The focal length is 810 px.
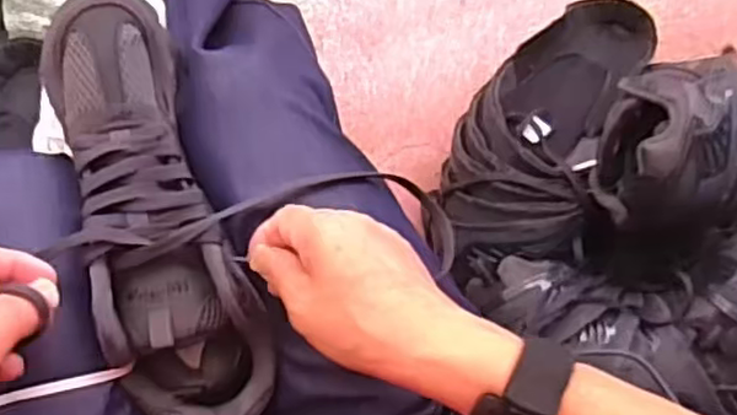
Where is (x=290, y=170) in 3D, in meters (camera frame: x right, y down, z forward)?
(-0.045, -0.021, 0.458)

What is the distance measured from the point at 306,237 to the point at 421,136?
54.8 cm

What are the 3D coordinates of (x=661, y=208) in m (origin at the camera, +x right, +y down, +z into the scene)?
(0.255, 0.002, 0.728)

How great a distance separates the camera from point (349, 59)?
0.906 metres

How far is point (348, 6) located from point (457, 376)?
2.138 ft

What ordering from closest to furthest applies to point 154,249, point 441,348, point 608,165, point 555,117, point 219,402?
point 441,348, point 154,249, point 219,402, point 608,165, point 555,117

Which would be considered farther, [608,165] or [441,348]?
[608,165]

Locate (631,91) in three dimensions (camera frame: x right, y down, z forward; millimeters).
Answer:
(229, -100, 737)

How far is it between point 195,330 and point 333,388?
0.275 ft

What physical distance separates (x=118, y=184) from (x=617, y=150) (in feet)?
1.615

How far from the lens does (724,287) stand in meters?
0.764

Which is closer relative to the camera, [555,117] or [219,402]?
[219,402]

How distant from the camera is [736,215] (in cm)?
75.7

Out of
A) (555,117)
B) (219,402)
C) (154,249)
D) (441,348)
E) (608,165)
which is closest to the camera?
(441,348)

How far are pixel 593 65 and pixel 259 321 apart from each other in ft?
1.861

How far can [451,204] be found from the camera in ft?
2.645

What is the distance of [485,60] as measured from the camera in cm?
93.2

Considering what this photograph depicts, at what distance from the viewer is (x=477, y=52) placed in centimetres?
93.2

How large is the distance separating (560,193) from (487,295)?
0.410 ft

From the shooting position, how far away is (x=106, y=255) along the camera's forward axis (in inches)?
15.85

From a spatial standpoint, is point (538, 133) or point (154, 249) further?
point (538, 133)

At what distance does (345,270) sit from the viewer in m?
0.357

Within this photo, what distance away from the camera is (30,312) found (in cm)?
35.7
